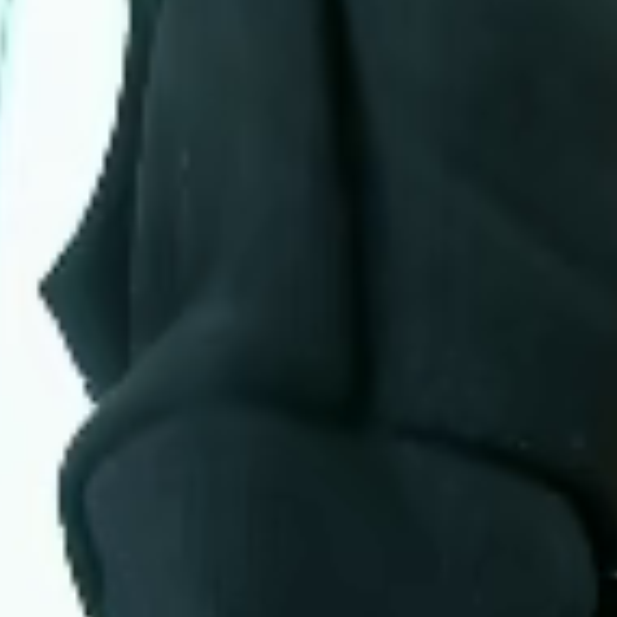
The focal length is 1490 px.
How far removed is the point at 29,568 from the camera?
48.3cm

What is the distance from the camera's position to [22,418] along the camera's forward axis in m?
0.536

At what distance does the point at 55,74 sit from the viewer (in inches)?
27.24

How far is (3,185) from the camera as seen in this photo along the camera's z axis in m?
0.645

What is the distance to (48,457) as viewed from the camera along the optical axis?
20.32 inches

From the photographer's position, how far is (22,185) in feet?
2.099

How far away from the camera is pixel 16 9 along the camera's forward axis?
750 mm
